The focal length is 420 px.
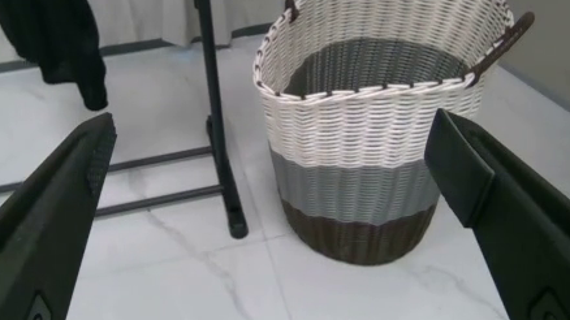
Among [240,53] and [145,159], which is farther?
[240,53]

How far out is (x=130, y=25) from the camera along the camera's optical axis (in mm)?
1448

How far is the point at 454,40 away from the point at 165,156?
733 millimetres

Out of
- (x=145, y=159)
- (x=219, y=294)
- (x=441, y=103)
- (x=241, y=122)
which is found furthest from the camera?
(x=241, y=122)

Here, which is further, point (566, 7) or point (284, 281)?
point (566, 7)

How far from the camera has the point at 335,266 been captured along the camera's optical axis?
2.897ft

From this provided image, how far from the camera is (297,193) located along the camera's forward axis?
0.76 meters

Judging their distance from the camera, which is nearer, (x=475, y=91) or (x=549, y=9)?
(x=475, y=91)

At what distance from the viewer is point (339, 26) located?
0.89 m

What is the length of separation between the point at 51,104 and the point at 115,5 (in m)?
0.42

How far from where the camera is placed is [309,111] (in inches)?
22.53

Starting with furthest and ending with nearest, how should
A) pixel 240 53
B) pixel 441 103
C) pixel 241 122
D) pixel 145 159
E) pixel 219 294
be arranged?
pixel 240 53
pixel 241 122
pixel 145 159
pixel 219 294
pixel 441 103

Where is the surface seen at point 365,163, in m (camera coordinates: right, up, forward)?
(0.118, -0.004, 0.648)

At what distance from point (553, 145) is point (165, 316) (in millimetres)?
1055

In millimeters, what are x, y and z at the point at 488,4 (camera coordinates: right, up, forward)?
(379, 292, 808)

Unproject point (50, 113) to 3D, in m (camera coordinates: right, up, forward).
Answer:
(-0.722, 0.141, 1.218)

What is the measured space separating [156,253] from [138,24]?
36.55 inches

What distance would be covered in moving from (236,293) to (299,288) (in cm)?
12.5

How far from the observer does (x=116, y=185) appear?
3.372 ft

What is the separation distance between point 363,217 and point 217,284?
0.32m

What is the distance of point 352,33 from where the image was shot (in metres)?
0.93

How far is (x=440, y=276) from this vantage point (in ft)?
2.88

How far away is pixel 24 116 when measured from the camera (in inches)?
47.30
